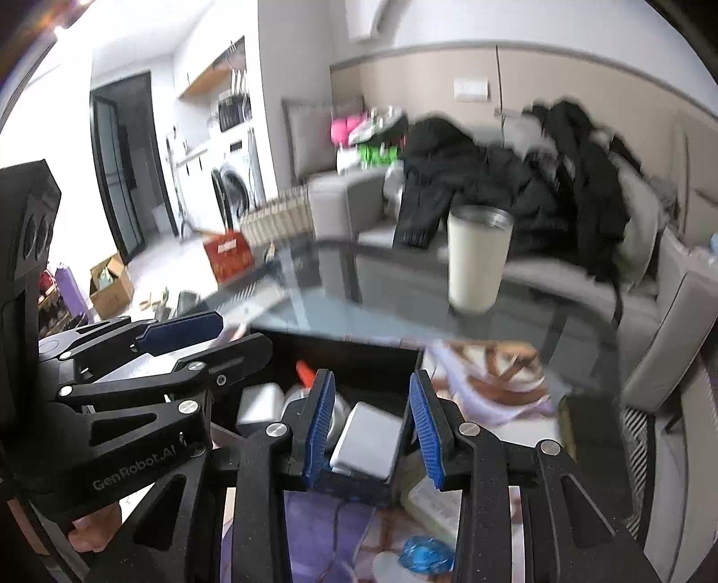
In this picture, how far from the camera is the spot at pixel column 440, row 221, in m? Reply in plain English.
The spot at pixel column 440, row 221 appears at a camera distance of 0.758 m.

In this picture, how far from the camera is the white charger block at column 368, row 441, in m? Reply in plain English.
The white charger block at column 368, row 441 appears at a camera distance of 0.192 m.

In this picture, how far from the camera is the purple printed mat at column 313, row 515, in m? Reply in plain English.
The purple printed mat at column 313, row 515 appears at a camera distance of 0.173 m.

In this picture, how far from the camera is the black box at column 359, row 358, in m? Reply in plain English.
The black box at column 359, row 358 appears at a camera distance of 0.260 m.

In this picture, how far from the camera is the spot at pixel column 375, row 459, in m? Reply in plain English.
The spot at pixel column 375, row 459 appears at a camera distance of 0.181 m.

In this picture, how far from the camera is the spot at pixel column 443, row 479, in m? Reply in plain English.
The spot at pixel column 443, row 479 appears at a camera distance of 0.066 m.

